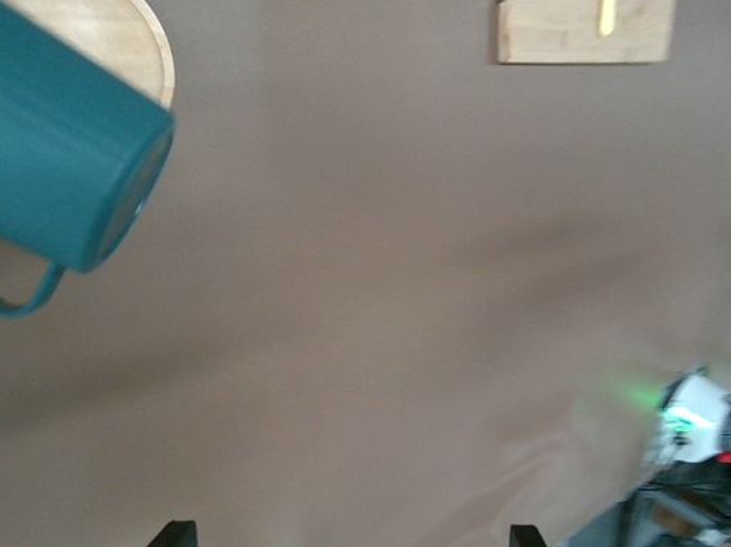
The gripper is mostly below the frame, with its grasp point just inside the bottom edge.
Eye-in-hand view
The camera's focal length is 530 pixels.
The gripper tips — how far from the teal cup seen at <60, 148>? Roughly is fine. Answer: Around 16 cm to the teal cup seen at <60, 148>.
